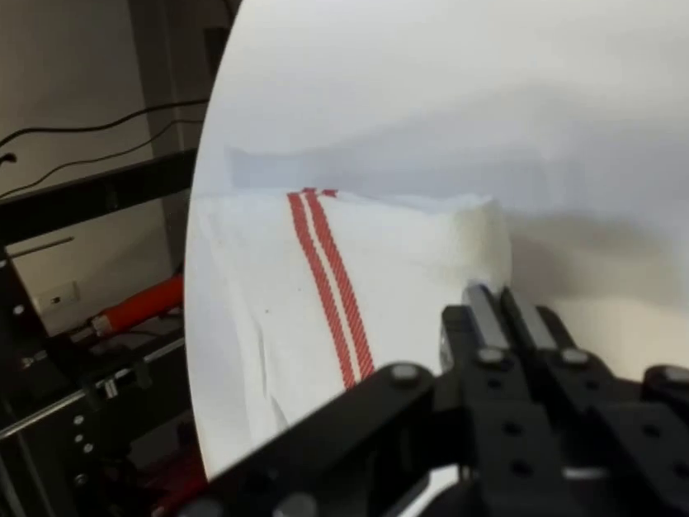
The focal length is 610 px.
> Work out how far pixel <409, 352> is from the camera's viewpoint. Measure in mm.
It's roughly 225 mm from the lens.
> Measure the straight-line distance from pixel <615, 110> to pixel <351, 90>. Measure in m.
About 0.096 m apart.
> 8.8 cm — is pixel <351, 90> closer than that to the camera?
nope
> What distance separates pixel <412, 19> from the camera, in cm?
Around 18.5 cm.
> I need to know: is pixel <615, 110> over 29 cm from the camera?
nope
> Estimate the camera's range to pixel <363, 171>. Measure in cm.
22.6 cm or so.
